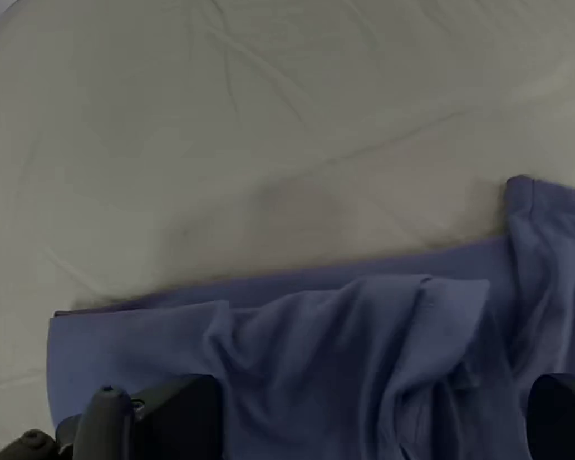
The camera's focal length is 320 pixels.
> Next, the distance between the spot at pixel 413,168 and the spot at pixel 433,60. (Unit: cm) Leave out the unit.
10.5
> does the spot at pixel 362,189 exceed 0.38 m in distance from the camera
No.
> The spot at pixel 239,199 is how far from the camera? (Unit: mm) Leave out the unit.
173
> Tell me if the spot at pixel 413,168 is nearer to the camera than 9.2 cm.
No.
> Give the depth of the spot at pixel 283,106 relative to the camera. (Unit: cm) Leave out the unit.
19.4
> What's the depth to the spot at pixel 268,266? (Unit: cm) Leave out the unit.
15.5
